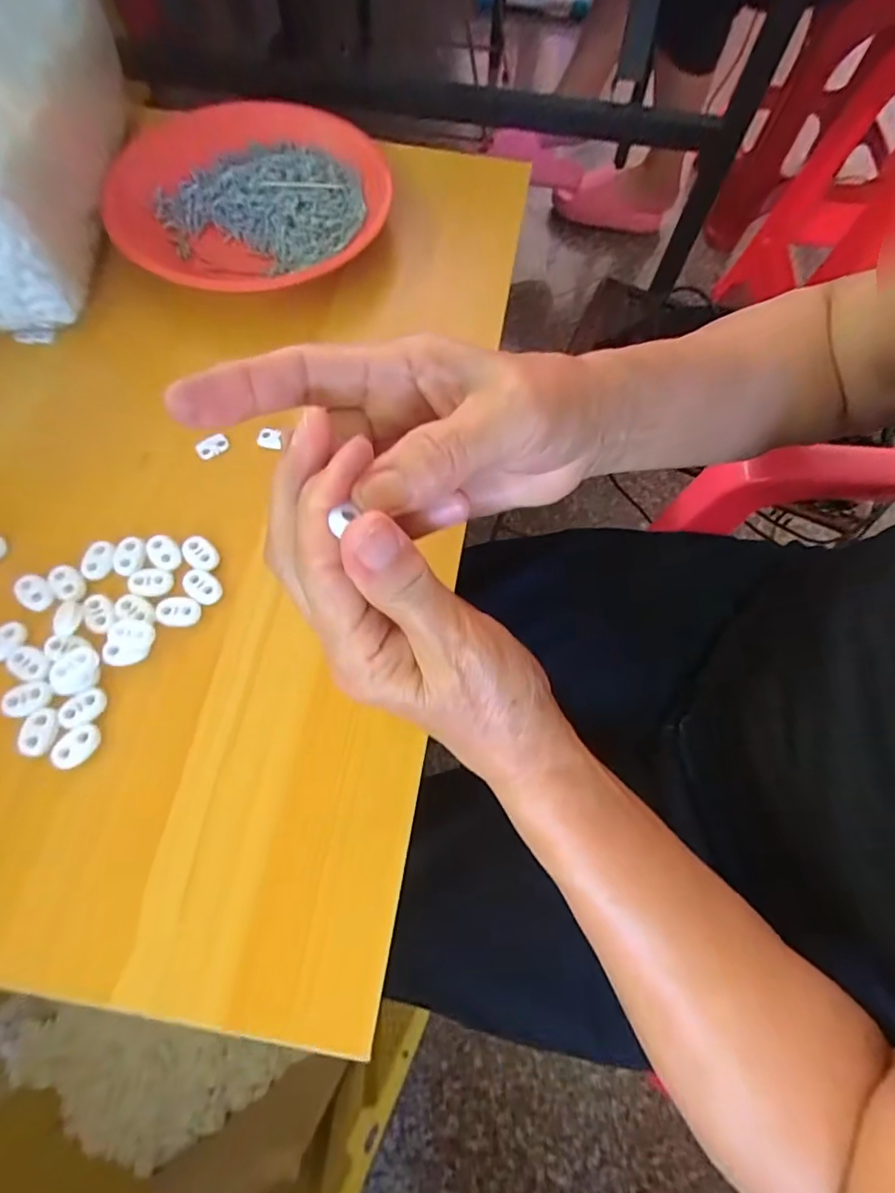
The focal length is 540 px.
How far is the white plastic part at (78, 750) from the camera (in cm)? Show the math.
Endpoints: (96, 724), (53, 767)
True size ≈ 2.9 cm
Size in pixels = √((96 − 53)² + (767 − 724)²) = 61 px
Depth = focal length × true size / size in pixels = 540 × 2.9 / 61 = 25.7 cm
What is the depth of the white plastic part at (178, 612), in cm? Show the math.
Endpoints: (155, 612), (201, 612)
True size ≈ 2.5 cm
Size in pixels = 201 − 155 = 46 px
Depth = focal length × true size / size in pixels = 540 × 2.5 / 46 = 29.3 cm
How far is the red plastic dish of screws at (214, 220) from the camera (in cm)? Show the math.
Endpoints: (101, 198), (391, 196)
True size ≈ 21.0 cm
Size in pixels = √((391 − 101)² + (198 − 196)²) = 290 px
Depth = focal length × true size / size in pixels = 540 × 21.0 / 290 = 39.1 cm
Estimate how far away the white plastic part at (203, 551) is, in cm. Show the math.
Endpoints: (182, 553), (218, 553)
True size ≈ 2.0 cm
Size in pixels = 218 − 182 = 36 px
Depth = focal length × true size / size in pixels = 540 × 2.0 / 36 = 30.0 cm
